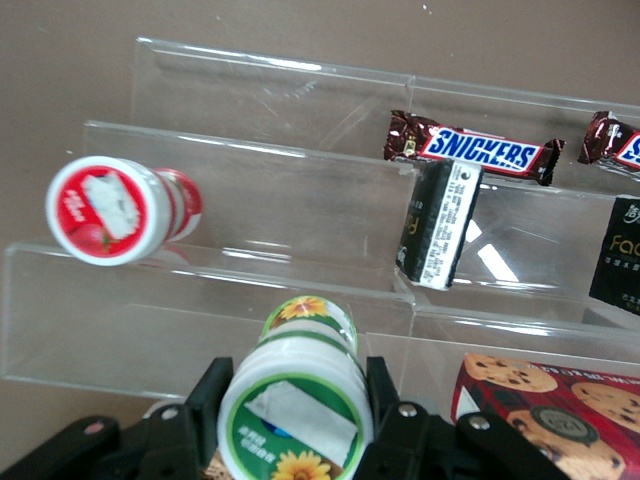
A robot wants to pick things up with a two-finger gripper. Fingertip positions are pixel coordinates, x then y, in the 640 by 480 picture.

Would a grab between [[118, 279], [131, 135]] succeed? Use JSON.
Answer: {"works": true}

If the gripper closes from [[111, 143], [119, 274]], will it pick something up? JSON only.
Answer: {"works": true}

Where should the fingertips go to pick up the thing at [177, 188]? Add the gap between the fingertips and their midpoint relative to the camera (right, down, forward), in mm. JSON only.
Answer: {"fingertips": [[124, 142], [138, 276]], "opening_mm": 76, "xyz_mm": [-109, -17, 216]}

